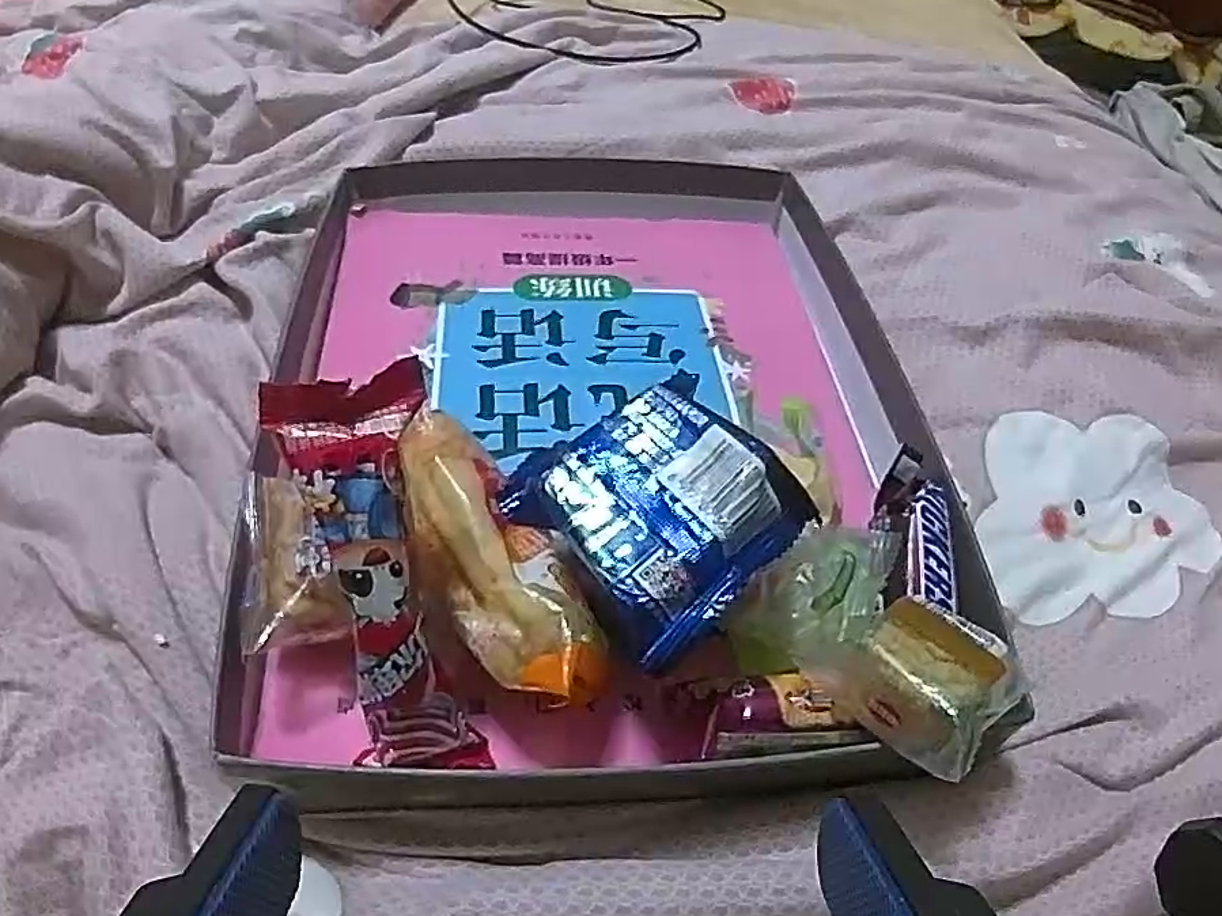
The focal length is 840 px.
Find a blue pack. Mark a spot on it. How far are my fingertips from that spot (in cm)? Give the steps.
Where the fingertips would meet: at (565, 796), depth ≈ 13.1 cm
Blue pack: at (668, 506), depth ≈ 20.6 cm
Ahead = object depth - fingertip depth = 20.6 - 13.1 = 7.5 cm
Right of the fingertips ≈ 2.5 cm
Down from the fingertips ≈ -5.3 cm
Distance = √(ahead² + right² + down²) = √(7.5² + 2.5² + (-5.3)²) = 9.5 cm
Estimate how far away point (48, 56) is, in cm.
39.3
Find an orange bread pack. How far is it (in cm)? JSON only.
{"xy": [498, 587], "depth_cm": 21.2}
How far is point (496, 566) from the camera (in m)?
0.213
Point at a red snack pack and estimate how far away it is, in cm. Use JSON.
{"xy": [369, 587], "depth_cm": 18.9}
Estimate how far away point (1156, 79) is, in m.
1.201
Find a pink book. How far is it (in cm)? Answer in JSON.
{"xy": [586, 268], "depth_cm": 36.4}
